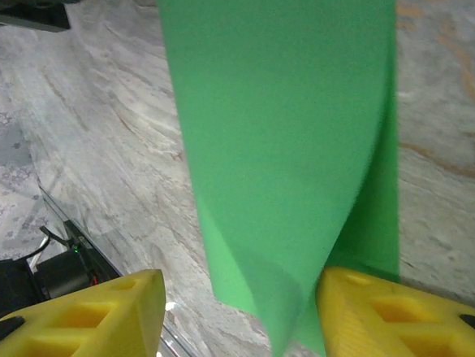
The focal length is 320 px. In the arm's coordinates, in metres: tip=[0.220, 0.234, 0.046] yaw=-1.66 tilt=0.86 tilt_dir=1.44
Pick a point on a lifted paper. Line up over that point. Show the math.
Lifted paper: at (277, 113)
Where the gripper would land: (308, 237)
Error right in the picture ≈ -0.015 m
Error up in the picture ≈ 0.042 m
Picture right, in the arm's axes = (cos(yaw), sin(yaw)) = (cos(-1.66), sin(-1.66)) = (-0.089, -0.996)
Picture up, in the arm's axes = (-sin(yaw), cos(yaw)) = (0.996, -0.089)
Move = error right * picture right + error up * picture up = -0.015 * (-0.089, -0.996) + 0.042 * (0.996, -0.089) = (0.043, 0.011) m
Goal = tip + move = (0.220, 0.234) + (0.043, 0.011) = (0.263, 0.245) m
Length of the move = sqrt(0.043^2 + 0.011^2) = 0.044 m
Already lined up (within 0.02 m)? 0.044 >= 0.02, so no
